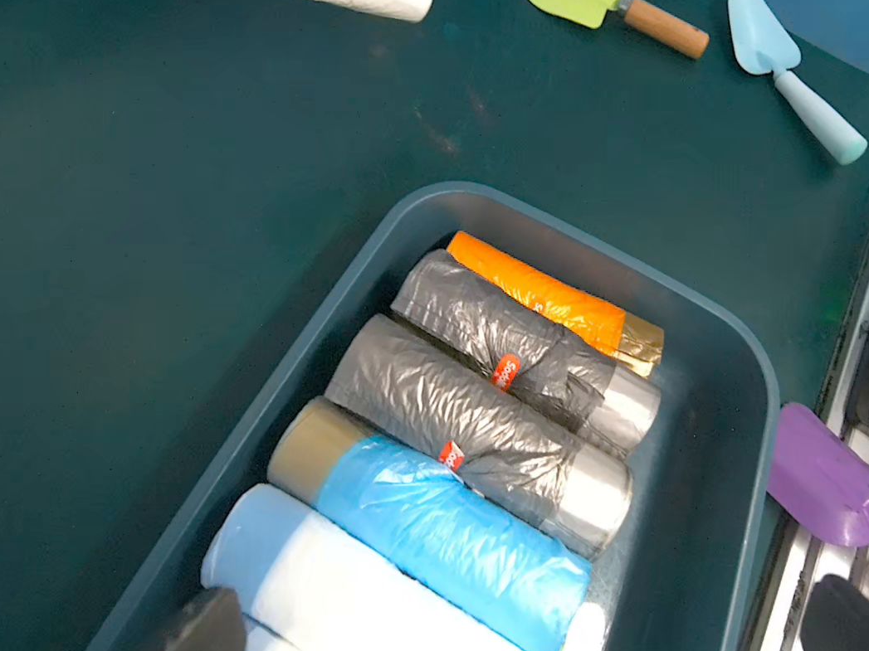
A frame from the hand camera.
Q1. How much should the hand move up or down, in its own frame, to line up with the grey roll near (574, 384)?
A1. The TCP, moving up or down in the gripper frame to center on the grey roll near (574, 384), needs to go 9.0 cm down.

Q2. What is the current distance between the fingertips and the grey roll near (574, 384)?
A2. The grey roll near (574, 384) sits 19.7 cm from the gripper's fingertips.

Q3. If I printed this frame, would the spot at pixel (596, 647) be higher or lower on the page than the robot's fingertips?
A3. The spot at pixel (596, 647) is lower in the frame.

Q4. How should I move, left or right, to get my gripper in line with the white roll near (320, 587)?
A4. Relative to the end effector, the white roll near (320, 587) falls on the left.

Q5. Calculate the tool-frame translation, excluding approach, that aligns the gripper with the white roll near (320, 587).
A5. To center the white roll near (320, 587) on the tool axis, the gripper moves 8.1 cm left and 12.3 cm down.

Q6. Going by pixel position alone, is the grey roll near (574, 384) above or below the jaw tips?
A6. The grey roll near (574, 384) appears above the jaw tips in the picture.

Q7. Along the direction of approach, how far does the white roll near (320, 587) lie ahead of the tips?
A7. Projected onto the approach axis, the distance from the fingertips to the white roll near (320, 587) comes to 9.0 cm.

